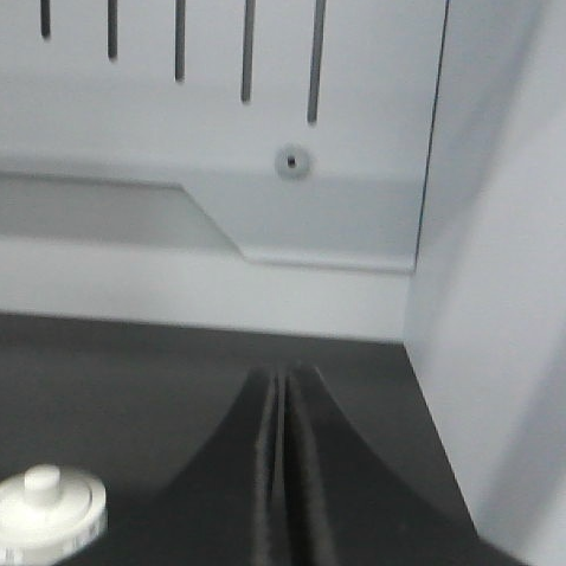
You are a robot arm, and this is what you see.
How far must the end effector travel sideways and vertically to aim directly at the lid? Jog 6.1 inches to the left and 8.8 inches down.
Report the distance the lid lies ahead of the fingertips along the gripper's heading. I'd say 8.0 inches.
